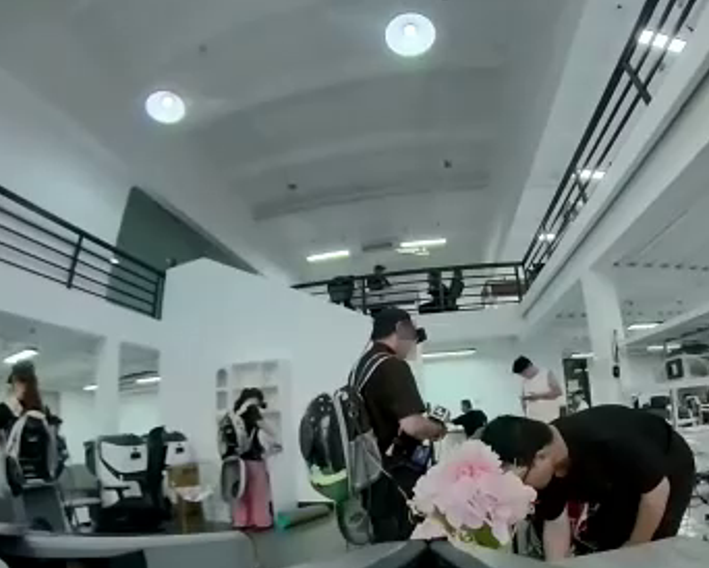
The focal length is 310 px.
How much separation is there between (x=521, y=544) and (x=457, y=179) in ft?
21.70

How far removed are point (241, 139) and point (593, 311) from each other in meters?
6.14

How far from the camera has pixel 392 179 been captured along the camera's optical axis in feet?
22.27

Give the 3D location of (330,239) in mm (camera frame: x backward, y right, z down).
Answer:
(-8524, -621, -1154)

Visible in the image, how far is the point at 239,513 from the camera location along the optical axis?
2.60 m

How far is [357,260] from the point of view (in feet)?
29.24

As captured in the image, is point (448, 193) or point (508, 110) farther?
point (448, 193)

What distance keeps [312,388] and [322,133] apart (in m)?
4.52

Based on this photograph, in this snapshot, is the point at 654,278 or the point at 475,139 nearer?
the point at 654,278

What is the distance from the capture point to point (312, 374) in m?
3.69

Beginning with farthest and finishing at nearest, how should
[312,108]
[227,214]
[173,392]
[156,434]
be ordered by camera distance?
[227,214] → [312,108] → [173,392] → [156,434]

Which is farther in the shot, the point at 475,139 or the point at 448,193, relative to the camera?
the point at 448,193

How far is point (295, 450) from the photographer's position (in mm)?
3352

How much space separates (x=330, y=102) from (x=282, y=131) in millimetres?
1006

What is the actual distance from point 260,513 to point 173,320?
10.486ft

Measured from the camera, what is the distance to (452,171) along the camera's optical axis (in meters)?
6.42

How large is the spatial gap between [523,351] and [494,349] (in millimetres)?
540

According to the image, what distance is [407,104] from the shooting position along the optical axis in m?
5.25

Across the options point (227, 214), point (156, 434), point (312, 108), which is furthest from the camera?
point (227, 214)

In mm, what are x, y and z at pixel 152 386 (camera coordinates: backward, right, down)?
(-5923, -4212, 1788)

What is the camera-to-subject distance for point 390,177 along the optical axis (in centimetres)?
672.1

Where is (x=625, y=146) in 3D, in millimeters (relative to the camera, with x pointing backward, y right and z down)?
(-1702, 1736, -1107)

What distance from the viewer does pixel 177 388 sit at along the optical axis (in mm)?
4153
